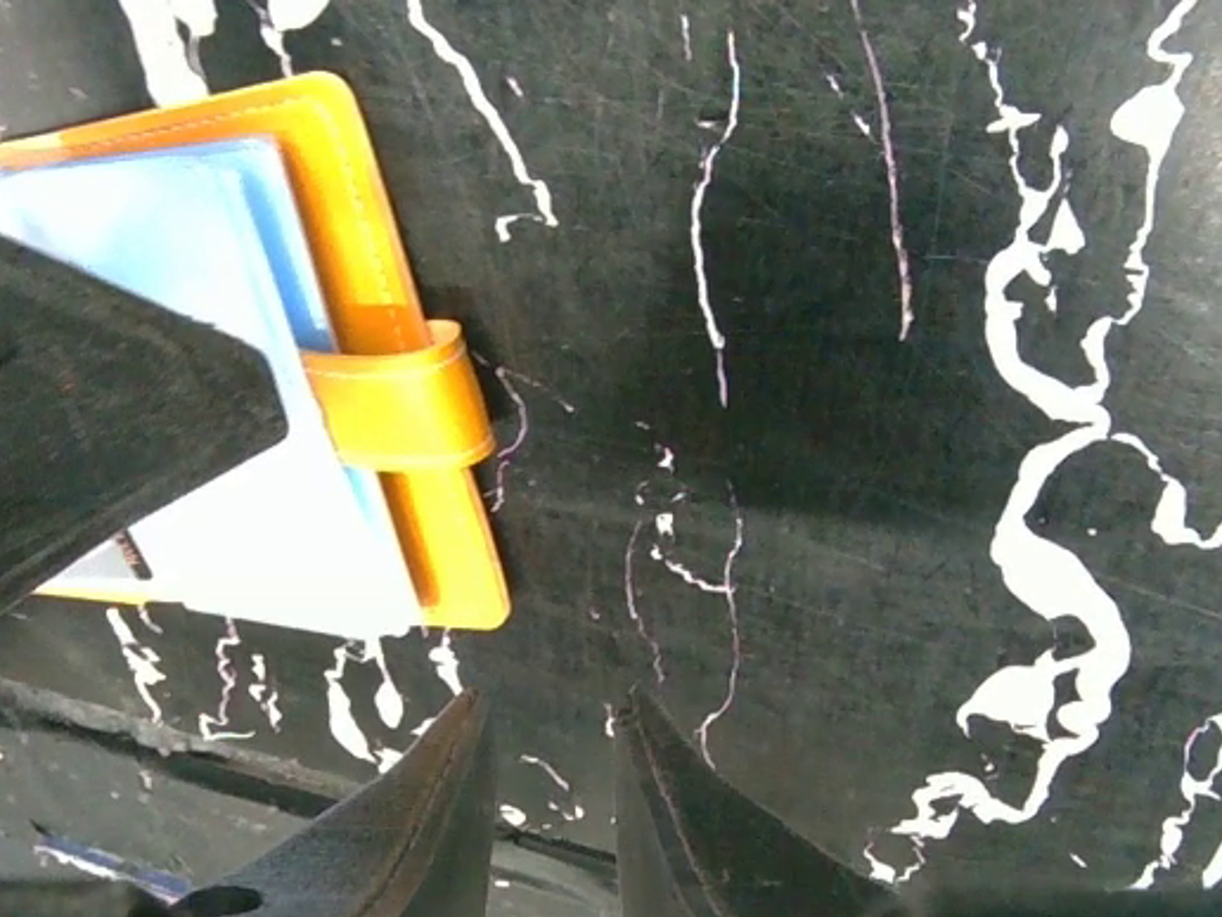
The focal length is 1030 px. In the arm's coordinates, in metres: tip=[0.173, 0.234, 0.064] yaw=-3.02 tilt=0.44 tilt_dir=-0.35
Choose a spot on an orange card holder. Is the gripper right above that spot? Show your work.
Orange card holder: pixel (396, 380)
Spot straight below the gripper: (657, 523)
Offset right in the picture ≈ -0.039 m
Offset up in the picture ≈ 0.031 m
Picture right, in the arm's axes = (cos(yaw), sin(yaw)) = (cos(-3.02), sin(-3.02)) = (-0.993, -0.121)
Picture up, in the arm's axes = (-sin(yaw), cos(yaw)) = (0.121, -0.993)
Move = offset right * picture right + offset up * picture up = -0.039 * (-0.993, -0.121) + 0.031 * (0.121, -0.993) = (0.042, -0.026) m
Target = tip + move = (0.173, 0.234) + (0.042, -0.026) = (0.215, 0.208) m
Length of the move = sqrt(0.042^2 + (-0.026)^2) = 0.049 m
Lined up (within 0.02 m)? 0.049 >= 0.02, so no
